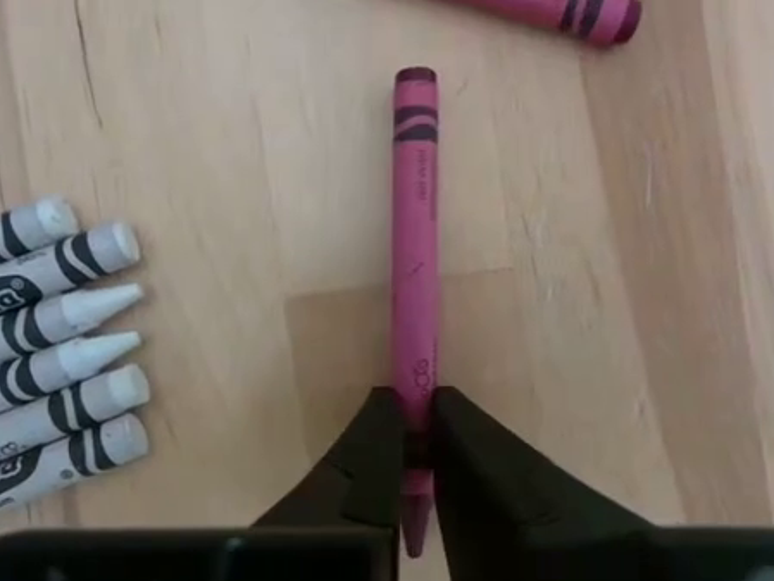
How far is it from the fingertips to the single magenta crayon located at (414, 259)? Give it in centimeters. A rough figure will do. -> 3 cm
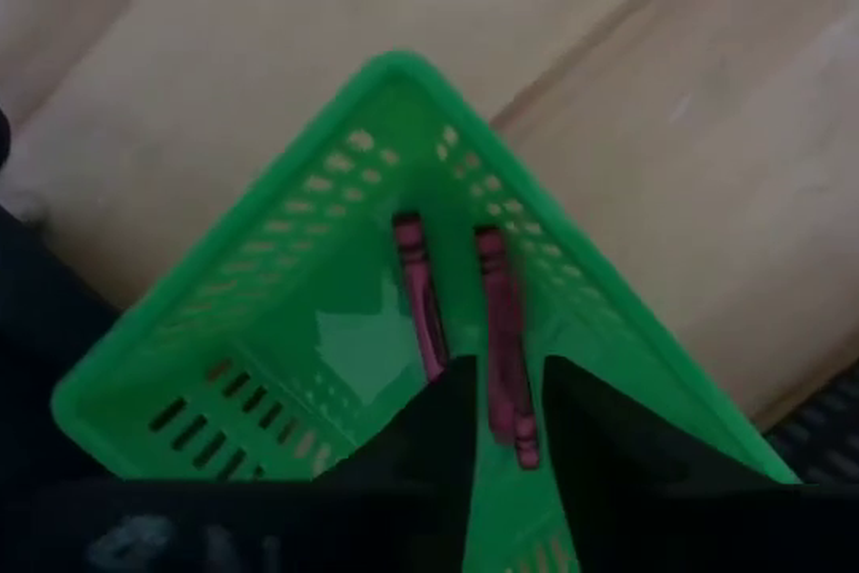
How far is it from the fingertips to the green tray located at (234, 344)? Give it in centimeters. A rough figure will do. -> 10 cm
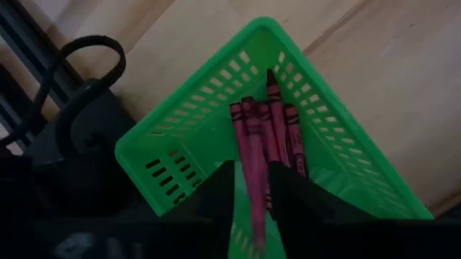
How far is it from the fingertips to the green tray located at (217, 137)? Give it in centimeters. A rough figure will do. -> 7 cm
